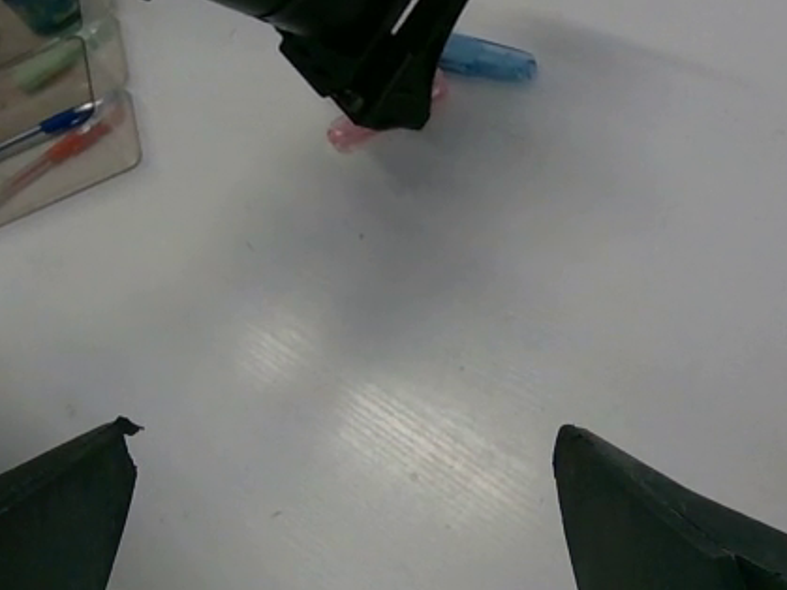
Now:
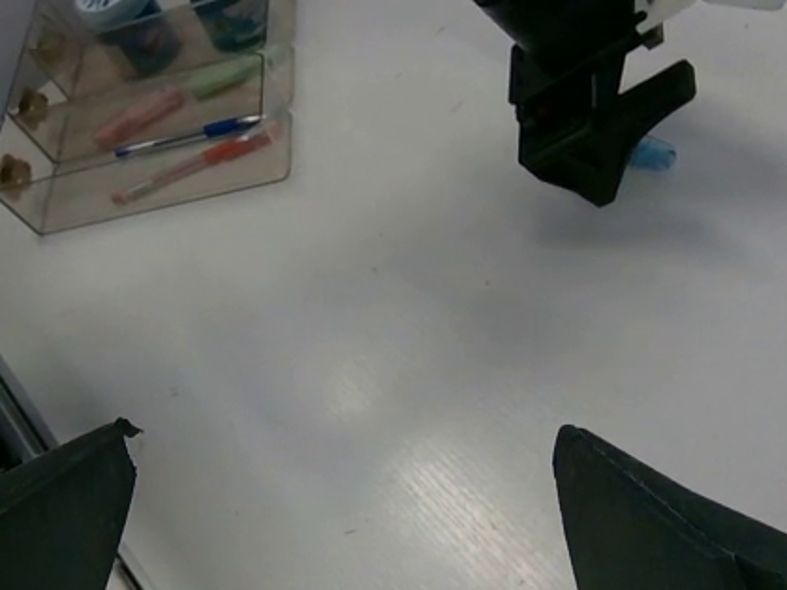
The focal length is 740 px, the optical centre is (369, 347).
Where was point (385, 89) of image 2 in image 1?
[222, 49]
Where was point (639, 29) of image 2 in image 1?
moved
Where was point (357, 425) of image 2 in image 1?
[263, 407]
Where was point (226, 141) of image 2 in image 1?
[67, 136]
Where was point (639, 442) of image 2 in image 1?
[534, 369]
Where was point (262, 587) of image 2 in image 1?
[203, 587]
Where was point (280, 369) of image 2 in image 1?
[175, 366]
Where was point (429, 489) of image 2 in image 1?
[344, 456]
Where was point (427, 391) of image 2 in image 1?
[324, 359]
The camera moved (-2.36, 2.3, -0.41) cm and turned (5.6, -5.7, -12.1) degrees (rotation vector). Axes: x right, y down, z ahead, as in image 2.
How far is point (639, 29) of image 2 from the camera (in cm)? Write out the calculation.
Match in image 1: it moved, so can't triangulate
Depth ≈ 36.6 cm
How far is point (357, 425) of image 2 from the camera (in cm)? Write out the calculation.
Match in image 1: (263, 407)
Lens distortion: small
With the camera's turn undone = (263, 407) rotated by (-5.6, 5.7, 12.1) degrees = (318, 463)
Disparity in x = 318 - 357 = -39 px
Pixels from centre = 318 - 369 = -51 px
Depth = (focal length * move right - pixels from centre * move ahead) / disparity = (740 * (-2.36) - (-51) * (-0.41)) / (-39) = (-1746.4 - 20.91) / (-39) = -1767.31 / (-39) = 45.3 cm
